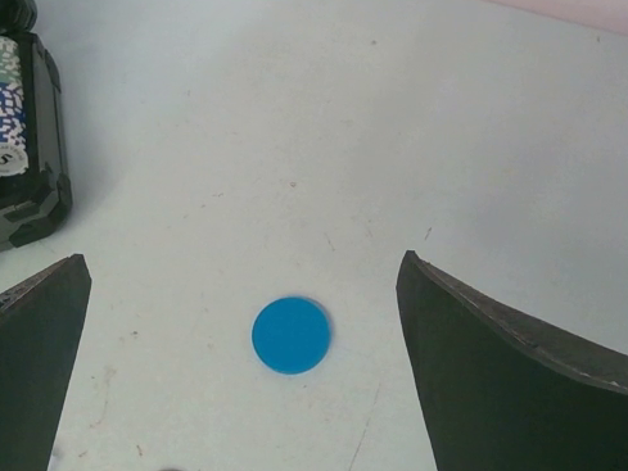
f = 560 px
Query: If you measured straight from the point at [474, 158] to the point at [474, 179] with a ruler, what would you get?
Result: Approx. 1.8 cm
Query: Is the distance from the camera to the point at [474, 158] greater than the distance to the point at [407, 449]?
Result: Yep
Query: please estimate depth for the point at [561, 36]
Result: Approx. 46.9 cm
